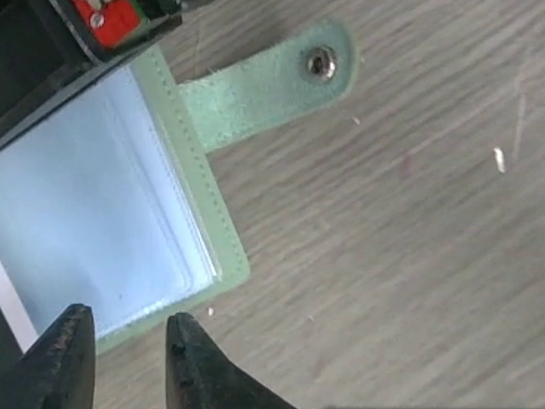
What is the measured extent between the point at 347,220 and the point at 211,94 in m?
0.061

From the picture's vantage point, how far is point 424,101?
224 millimetres

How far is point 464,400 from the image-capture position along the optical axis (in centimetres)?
23.9

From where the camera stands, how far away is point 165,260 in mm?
189

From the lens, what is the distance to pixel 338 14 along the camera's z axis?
21.1 centimetres

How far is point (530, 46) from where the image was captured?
9.36 inches

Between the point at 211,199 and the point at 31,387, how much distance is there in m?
0.111

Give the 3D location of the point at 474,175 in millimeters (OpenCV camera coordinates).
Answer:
(65, -9, 233)

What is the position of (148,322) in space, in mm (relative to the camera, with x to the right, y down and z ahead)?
(-38, 36, 193)

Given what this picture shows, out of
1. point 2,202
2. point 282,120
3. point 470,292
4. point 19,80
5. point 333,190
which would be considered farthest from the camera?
point 470,292

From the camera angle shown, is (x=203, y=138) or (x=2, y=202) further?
(x=203, y=138)

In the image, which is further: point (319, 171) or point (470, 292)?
point (470, 292)

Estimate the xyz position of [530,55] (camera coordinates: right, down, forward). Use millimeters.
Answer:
(83, -49, 238)

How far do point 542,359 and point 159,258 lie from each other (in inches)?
5.82

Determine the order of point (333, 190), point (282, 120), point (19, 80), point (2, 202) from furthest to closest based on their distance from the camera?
point (333, 190) > point (282, 120) > point (2, 202) > point (19, 80)

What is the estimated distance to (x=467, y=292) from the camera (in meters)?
0.236

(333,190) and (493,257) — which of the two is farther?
(493,257)

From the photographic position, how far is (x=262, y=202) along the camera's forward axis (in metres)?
0.206

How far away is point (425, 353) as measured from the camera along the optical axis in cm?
23.2

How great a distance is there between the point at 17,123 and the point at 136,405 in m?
0.107

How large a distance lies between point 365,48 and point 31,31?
0.394 feet

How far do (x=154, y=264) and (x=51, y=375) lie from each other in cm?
9.3

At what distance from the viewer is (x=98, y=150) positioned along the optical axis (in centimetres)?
17.8
